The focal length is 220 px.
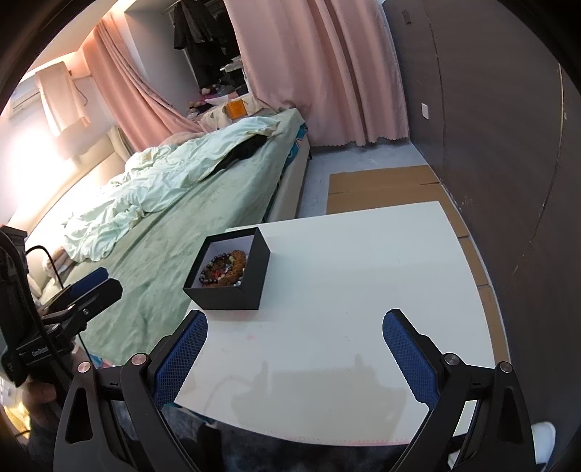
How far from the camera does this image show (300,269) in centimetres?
33.9

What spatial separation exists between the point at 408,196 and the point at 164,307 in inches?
45.08

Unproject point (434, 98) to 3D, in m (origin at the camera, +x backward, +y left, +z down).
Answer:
(-0.772, -0.718, -0.770)

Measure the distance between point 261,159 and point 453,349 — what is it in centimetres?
79.5

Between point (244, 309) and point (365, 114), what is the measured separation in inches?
61.88

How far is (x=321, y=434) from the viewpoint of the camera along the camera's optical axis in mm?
169

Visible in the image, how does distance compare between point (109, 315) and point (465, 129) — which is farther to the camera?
point (465, 129)

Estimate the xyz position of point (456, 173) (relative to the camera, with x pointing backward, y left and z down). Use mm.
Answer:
(-797, -763, -360)

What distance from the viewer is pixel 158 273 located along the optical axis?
0.45 metres

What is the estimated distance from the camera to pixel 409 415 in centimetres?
15.3

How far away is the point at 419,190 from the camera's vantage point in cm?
103.8

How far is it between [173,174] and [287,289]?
81.1cm

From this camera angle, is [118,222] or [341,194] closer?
[118,222]

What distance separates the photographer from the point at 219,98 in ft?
5.74

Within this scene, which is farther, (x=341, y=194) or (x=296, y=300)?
(x=341, y=194)

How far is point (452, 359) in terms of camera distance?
6.1 centimetres

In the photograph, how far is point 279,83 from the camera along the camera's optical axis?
1239 mm
